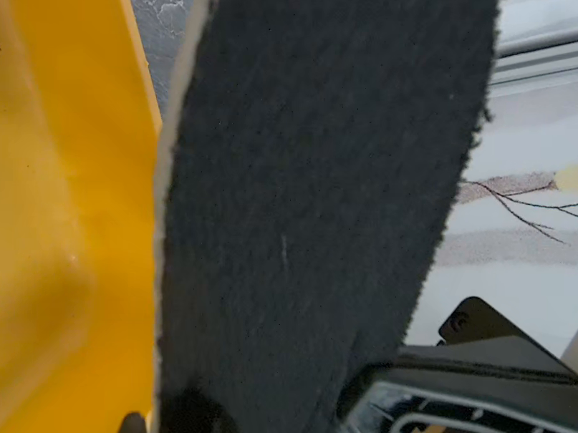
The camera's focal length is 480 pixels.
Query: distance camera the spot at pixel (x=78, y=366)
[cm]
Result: 23.0 cm
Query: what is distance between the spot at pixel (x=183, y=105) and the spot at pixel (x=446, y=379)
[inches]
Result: 4.0 in
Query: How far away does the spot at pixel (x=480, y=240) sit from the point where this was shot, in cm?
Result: 79.1 cm
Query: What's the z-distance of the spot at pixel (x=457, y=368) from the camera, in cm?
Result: 14.2 cm
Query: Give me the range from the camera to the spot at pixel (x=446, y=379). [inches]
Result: 5.3 in
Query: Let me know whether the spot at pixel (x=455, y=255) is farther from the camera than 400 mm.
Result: yes
